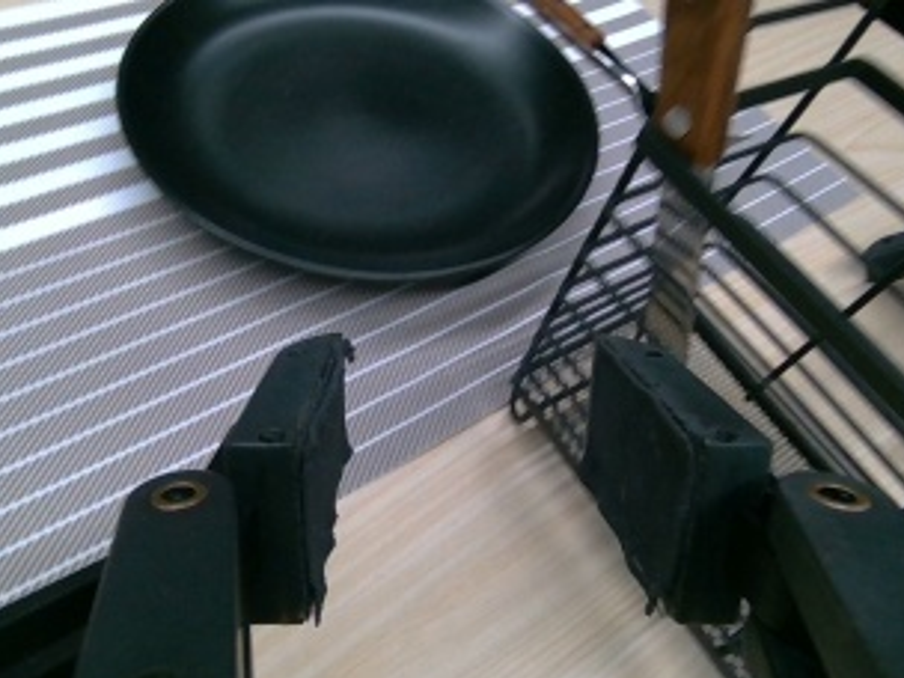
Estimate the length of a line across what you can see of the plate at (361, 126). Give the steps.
Physical size: about 19.7 cm
Edge pixels: (129, 141), (596, 141)
Size in pixels = 596 - 129 = 467 px
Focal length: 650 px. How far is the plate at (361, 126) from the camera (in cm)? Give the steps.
Distance from the camera = focal length * physical size / size in pixels = 650 * 19.7 / 467 = 27.4 cm
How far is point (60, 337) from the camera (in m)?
0.23
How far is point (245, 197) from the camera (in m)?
0.27
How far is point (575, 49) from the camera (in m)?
0.37
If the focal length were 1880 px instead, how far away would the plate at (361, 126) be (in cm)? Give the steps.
Distance from the camera = focal length * physical size / size in pixels = 1880 * 19.7 / 467 = 79.3 cm
